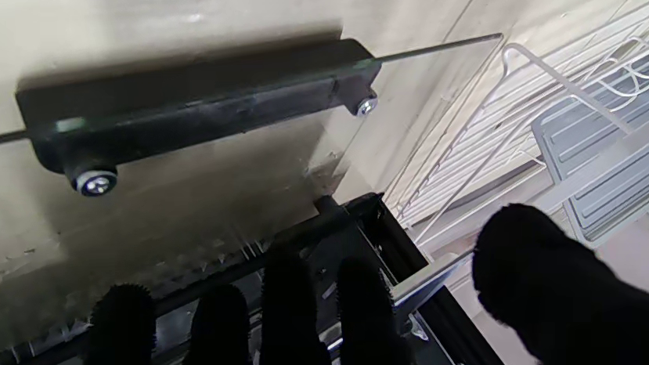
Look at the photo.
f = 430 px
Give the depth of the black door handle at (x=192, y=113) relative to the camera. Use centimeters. I'd say 13.0 centimeters.
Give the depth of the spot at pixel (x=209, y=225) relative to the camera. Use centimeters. I'd say 25.6 centimeters.
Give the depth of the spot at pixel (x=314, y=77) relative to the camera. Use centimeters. I'd say 15.2 centimeters.
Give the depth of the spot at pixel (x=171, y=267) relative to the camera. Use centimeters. I'd say 27.1 centimeters.
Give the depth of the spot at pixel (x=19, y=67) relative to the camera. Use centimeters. I'd say 11.2 centimeters.
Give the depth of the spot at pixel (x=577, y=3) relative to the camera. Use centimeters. I'd say 29.3 centimeters.
